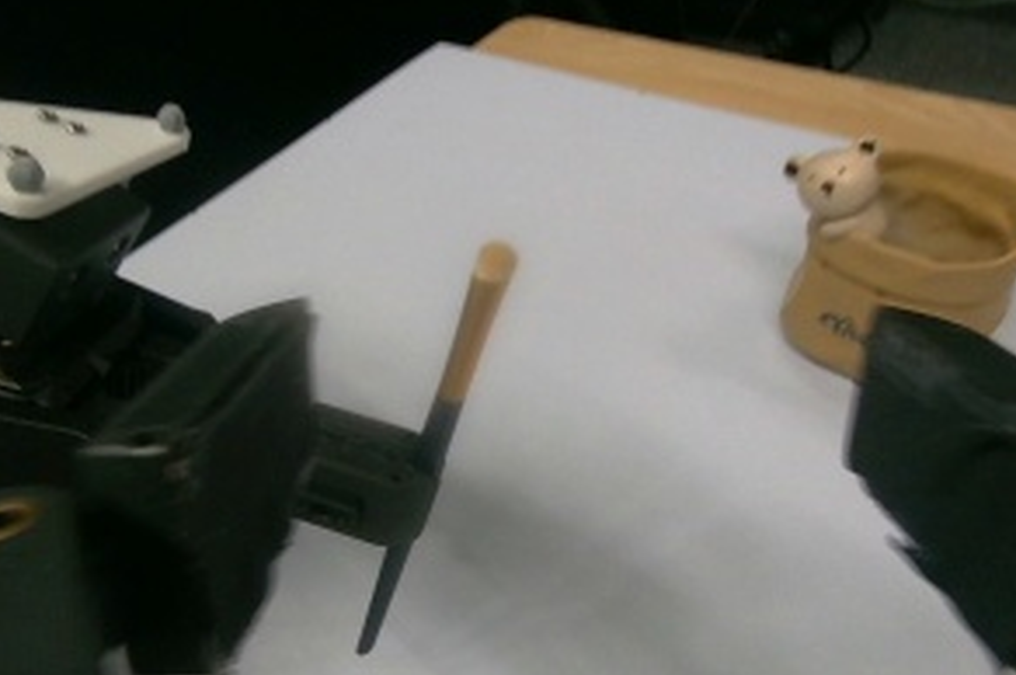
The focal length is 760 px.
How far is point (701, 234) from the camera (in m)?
0.406
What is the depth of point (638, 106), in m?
0.504
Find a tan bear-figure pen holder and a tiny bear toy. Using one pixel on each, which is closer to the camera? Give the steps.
Tan bear-figure pen holder: at (923, 224), depth ≈ 31.5 cm
Tiny bear toy: at (836, 175), depth ≈ 26.7 cm
Comparison: 26.7 < 31.5
Closer to the camera: tiny bear toy
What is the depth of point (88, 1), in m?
0.816
